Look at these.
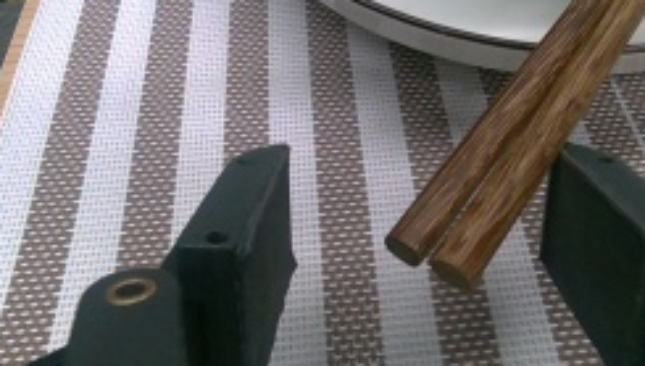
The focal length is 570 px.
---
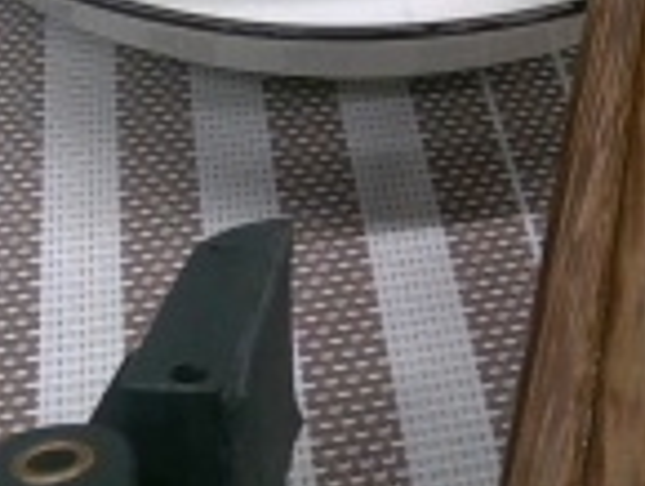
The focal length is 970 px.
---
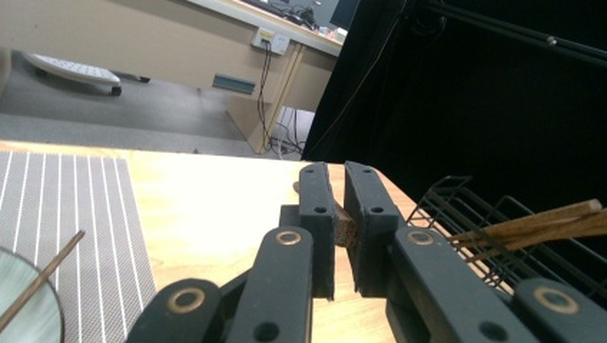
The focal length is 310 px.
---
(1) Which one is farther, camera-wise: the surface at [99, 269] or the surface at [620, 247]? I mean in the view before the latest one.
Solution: surface at [99, 269]
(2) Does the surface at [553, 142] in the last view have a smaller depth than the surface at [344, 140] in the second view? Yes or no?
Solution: no
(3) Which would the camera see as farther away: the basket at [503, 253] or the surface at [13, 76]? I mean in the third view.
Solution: surface at [13, 76]
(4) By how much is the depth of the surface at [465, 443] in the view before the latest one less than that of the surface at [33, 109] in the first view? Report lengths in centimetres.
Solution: 3.5
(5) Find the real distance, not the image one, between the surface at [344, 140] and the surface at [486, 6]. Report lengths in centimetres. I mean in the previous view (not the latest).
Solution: 3.1
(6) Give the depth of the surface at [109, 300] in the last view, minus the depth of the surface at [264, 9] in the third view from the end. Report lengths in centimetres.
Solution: 6.0
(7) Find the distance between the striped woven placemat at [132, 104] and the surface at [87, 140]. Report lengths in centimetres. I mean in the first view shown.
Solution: 1.5
